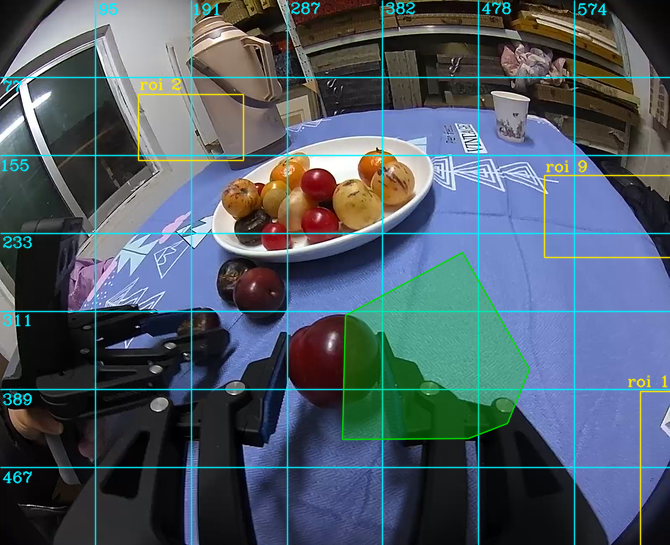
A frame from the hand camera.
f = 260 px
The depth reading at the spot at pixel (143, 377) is 97 mm.
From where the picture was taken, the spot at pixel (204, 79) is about 361 mm away.
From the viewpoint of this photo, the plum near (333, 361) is 94 mm away.
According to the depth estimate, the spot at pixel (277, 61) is 1124 mm from the camera.
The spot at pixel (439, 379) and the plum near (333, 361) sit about 79 mm from each other.
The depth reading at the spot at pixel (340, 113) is 1276 mm.
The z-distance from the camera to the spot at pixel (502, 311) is 147 mm.
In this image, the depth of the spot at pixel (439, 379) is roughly 133 mm.
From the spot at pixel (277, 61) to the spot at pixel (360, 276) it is 1622 mm.
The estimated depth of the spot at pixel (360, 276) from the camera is 206 mm.
